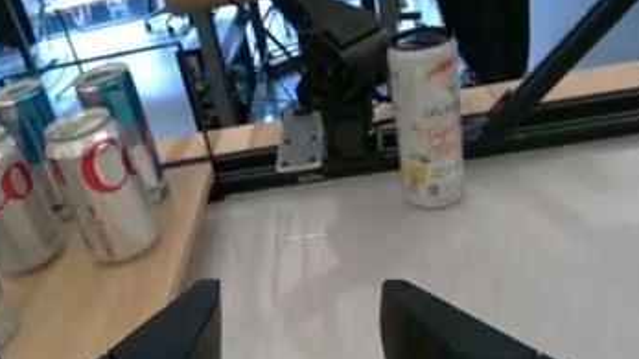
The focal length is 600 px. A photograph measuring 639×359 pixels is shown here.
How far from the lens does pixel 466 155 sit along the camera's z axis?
0.631 meters

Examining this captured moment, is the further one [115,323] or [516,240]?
[516,240]

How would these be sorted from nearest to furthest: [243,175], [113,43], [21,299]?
[21,299] < [243,175] < [113,43]

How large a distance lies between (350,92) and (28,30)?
3552 mm

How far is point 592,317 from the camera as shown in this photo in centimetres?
42.2

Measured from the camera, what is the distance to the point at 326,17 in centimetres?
60.2

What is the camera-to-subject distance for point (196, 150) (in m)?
0.735

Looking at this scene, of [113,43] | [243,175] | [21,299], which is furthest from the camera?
[113,43]

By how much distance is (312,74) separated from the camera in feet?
2.053

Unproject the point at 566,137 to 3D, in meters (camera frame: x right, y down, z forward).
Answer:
(0.239, -0.041, 0.619)

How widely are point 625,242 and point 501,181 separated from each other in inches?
5.14

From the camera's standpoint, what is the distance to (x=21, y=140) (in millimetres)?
509

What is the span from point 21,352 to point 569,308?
394 millimetres

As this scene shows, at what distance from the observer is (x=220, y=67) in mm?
2090

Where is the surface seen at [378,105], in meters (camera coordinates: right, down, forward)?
(0.061, -0.079, 0.659)

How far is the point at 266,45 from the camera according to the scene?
9.835 ft

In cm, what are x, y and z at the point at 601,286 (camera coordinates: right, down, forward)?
(19.8, 7.6, 44.7)

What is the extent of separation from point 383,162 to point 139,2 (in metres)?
3.341

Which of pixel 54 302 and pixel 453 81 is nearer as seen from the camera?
pixel 54 302

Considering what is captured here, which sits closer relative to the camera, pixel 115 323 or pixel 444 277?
pixel 115 323

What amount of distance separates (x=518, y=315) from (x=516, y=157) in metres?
0.226

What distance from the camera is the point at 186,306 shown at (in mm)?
90
